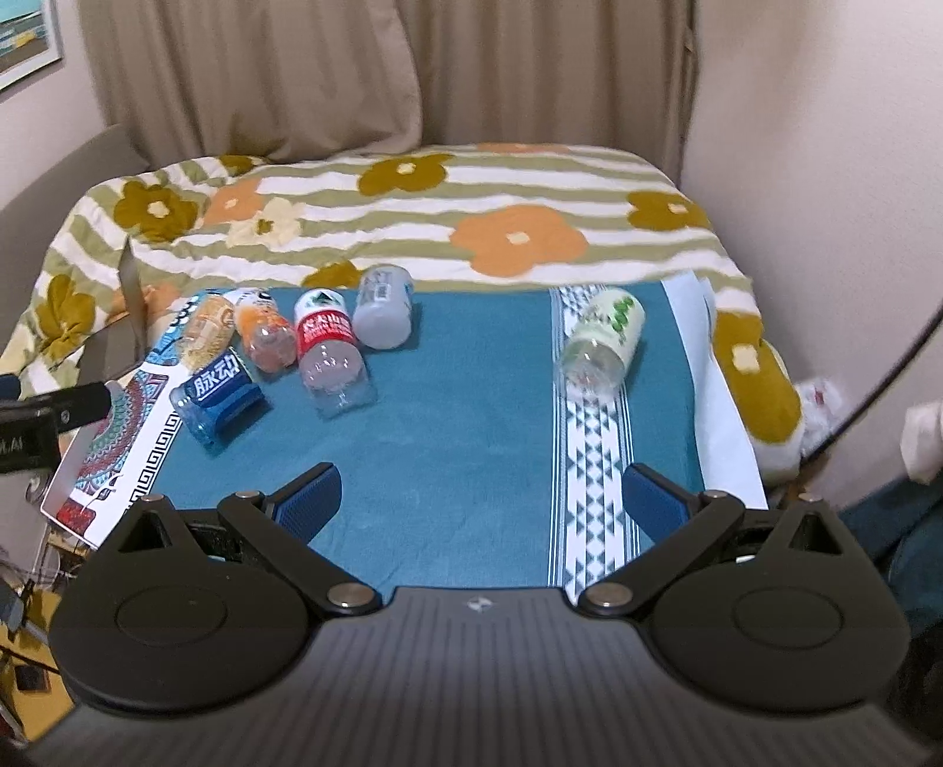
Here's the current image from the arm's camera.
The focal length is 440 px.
1. Suppose a tracker confused the two and placed the white-and-green cup at <602, 343> at the red-labelled cup at <330, 354>'s location. In the image, is its error toward the left or right?
(1) left
(2) right
(1)
2. Which side of the frame, left or right, holds the blue cup at <216, 396>?
(1) right
(2) left
(2)
3. Suppose someone at the camera is told the blue cup at <216, 396> is leftward of the white-and-green cup at <602, 343>. Were they told the truth?
(1) yes
(2) no
(1)
4. Would the red-labelled cup at <330, 354> be on the left or right hand side of a person facing the camera head-on?
(1) left
(2) right
(2)
